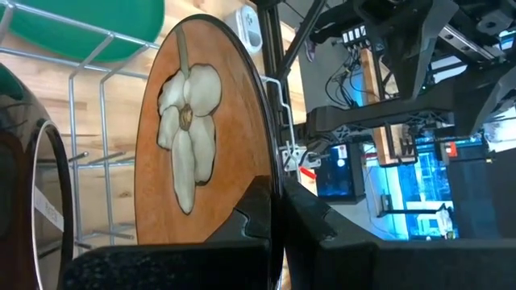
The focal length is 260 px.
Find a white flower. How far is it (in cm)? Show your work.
Position in the image: (189, 100)
Edge pixels: (178, 204), (192, 66)
Apparent size = √((192 - 178)² + (204 - 66)²) = 139 px
Physical size ≈ 8.6 cm
Depth = focal length · physical size / apparent size = 260 · 8.6 / 139 = 16.1 cm
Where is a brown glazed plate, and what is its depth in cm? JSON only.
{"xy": [206, 148], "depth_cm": 14.7}
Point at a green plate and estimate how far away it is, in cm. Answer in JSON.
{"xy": [133, 17], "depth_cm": 40.3}
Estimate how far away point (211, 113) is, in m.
0.14
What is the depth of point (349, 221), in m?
0.07
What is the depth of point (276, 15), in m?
0.72
